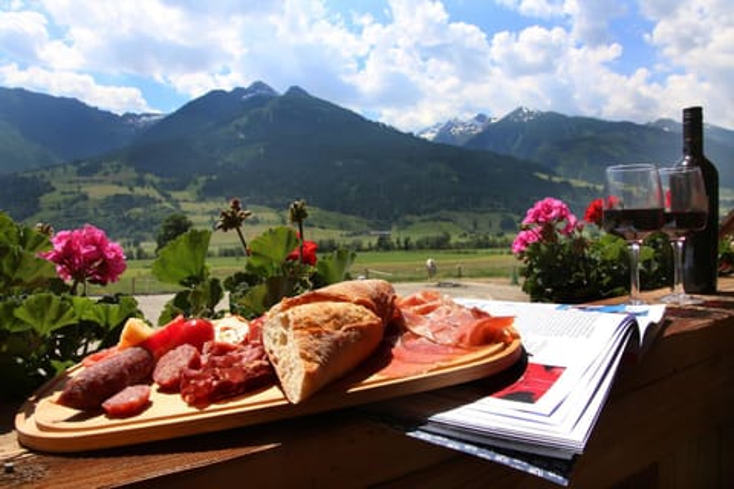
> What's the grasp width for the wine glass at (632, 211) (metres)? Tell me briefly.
In reality, the wine glass at (632, 211) is 0.083 metres wide.
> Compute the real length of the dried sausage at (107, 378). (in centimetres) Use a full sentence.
The longest side of the dried sausage at (107, 378) is approximately 8.2 centimetres.
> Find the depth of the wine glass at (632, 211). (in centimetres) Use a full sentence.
The camera is separated from the wine glass at (632, 211) by 110.1 centimetres.
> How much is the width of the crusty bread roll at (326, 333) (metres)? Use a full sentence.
The width of the crusty bread roll at (326, 333) is 0.075 metres.
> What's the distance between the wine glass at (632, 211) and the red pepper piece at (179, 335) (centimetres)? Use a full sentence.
From the wine glass at (632, 211) to the red pepper piece at (179, 335) it is 66.8 centimetres.
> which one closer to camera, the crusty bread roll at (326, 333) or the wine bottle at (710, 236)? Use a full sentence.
Between the crusty bread roll at (326, 333) and the wine bottle at (710, 236), the one that comes first in depth is the crusty bread roll.
